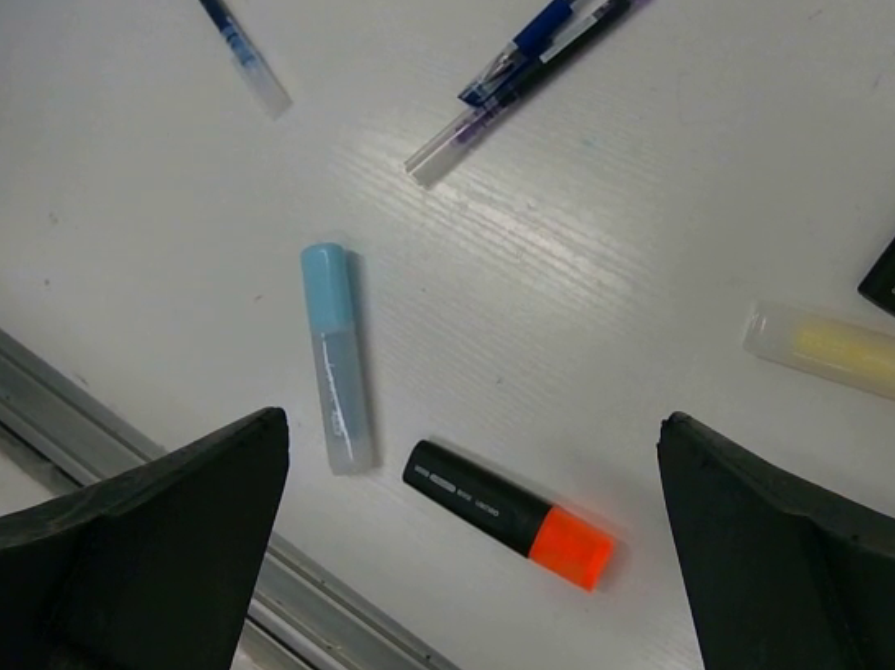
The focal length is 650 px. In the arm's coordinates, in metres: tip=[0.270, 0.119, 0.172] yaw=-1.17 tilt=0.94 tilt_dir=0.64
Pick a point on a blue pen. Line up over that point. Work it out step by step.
Blue pen: at (249, 61)
Going straight down, the gripper lands at: (591, 395)
Error right in the picture ≈ -0.187 m
Error up in the picture ≈ 0.181 m
Picture right, in the arm's axes = (cos(yaw), sin(yaw)) = (cos(-1.17), sin(-1.17)) = (0.390, -0.921)
Picture up, in the arm's axes = (-sin(yaw), cos(yaw)) = (0.921, 0.390)
Move = error right · picture right + error up · picture up = -0.187 · (0.390, -0.921) + 0.181 · (0.921, 0.390) = (0.094, 0.243) m
Goal = tip + move = (0.270, 0.119) + (0.094, 0.243) = (0.364, 0.362) m
Distance to move = √(0.094² + 0.243²) = 0.261 m
Lined up to begin with (within 0.02 m)? 0.261 ≥ 0.02, so no
